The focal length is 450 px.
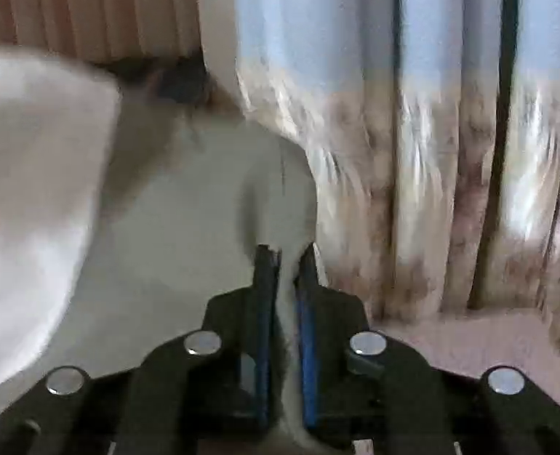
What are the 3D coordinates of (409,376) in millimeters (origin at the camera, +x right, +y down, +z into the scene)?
(23, 28, 76)

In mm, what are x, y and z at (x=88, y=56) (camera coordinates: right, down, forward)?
(-1404, -1187, 2855)

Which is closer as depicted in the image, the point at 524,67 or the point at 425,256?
the point at 524,67

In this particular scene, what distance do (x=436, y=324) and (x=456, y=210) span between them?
117mm

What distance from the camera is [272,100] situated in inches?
15.57

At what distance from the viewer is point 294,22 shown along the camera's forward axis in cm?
30.4

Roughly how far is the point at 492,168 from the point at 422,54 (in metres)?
0.147

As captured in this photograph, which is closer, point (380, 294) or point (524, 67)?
point (524, 67)

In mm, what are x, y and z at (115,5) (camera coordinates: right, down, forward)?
(-1157, -1486, 2658)

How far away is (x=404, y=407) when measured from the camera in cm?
6.9

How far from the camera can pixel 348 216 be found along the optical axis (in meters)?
0.366

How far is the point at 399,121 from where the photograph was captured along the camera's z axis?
342 millimetres

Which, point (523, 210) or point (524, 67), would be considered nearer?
point (524, 67)

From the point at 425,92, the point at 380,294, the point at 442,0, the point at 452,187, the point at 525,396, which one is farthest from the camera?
the point at 380,294

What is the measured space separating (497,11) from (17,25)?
349.0 cm

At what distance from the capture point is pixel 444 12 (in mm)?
277

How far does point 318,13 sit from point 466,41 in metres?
0.119

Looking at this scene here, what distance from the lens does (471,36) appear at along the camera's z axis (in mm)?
299

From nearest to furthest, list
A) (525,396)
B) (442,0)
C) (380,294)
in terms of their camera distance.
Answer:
(525,396) → (442,0) → (380,294)

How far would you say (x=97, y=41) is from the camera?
2799 millimetres

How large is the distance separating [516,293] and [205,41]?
7.360 ft

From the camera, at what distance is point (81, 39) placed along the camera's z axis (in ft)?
9.142

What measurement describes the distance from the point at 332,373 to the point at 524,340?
38.3cm
